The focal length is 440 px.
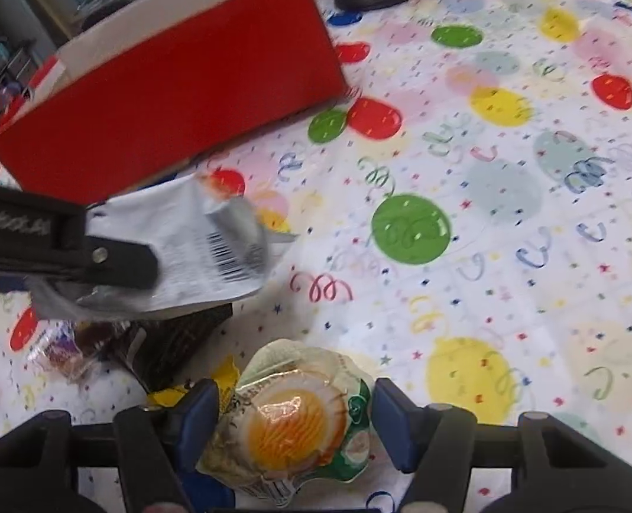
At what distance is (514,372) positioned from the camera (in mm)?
179

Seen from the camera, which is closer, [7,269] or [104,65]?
[7,269]

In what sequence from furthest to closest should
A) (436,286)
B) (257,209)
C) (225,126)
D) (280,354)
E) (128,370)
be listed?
(225,126) > (257,209) > (128,370) > (436,286) > (280,354)

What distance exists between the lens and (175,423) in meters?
0.091

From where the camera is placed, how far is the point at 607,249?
0.196m

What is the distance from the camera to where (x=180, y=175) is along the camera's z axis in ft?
1.131

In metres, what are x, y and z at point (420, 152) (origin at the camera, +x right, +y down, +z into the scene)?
(0.067, -0.068, 0.275)

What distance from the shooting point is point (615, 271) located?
188 mm

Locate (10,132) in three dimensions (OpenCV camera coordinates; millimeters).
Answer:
(-232, -100, 270)

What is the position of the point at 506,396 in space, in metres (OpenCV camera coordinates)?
(0.084, 0.060, 0.174)

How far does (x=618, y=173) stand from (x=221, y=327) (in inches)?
10.08

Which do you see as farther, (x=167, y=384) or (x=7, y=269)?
(x=167, y=384)

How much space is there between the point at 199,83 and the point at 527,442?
293mm

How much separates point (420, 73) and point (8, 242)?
0.321 meters

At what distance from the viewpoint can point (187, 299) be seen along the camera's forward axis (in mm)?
170

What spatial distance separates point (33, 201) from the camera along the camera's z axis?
95 millimetres

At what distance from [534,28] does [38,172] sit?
445mm

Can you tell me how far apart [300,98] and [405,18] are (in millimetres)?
180

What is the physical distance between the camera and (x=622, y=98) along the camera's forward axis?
0.249 m

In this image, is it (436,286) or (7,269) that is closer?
(7,269)

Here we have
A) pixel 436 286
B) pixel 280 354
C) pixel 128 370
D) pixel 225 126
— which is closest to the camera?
pixel 280 354

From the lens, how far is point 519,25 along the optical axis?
1.098ft

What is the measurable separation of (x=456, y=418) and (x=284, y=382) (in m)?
0.060
